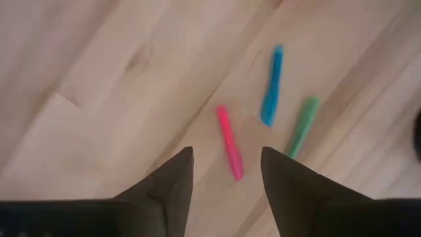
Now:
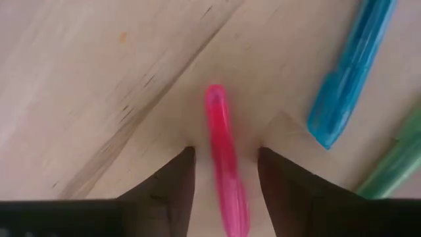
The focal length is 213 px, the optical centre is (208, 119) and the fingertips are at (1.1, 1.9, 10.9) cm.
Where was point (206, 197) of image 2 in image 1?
[222, 161]
